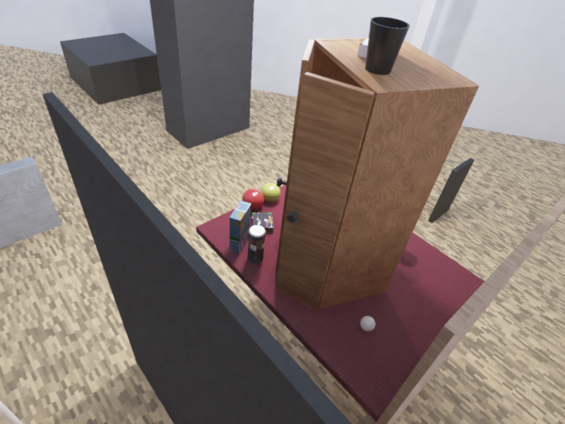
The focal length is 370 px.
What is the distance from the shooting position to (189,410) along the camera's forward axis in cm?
99.9

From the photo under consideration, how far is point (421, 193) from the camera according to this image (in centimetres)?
92.7

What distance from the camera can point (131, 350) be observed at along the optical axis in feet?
5.361

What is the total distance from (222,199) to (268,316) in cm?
91.8

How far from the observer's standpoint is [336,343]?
3.475 feet

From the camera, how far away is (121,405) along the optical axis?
1466mm

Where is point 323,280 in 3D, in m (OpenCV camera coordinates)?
(0.113, 0.189, 1.035)

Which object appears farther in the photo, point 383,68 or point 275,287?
point 275,287

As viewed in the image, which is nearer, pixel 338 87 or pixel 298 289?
pixel 338 87

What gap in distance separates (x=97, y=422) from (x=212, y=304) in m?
1.302

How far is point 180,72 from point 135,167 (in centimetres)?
72.4

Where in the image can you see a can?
[256, 244]

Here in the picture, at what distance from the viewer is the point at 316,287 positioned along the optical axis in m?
1.067

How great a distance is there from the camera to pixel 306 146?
810 millimetres

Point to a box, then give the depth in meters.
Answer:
(239, 226), 1.189 meters

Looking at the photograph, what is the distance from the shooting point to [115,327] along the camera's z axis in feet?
5.605

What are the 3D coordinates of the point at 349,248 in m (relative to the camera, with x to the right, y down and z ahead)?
(0.177, 0.095, 0.980)

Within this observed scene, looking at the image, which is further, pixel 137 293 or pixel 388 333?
pixel 388 333

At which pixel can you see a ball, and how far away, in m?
(367,324), 1.072 m

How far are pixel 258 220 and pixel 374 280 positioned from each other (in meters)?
0.473
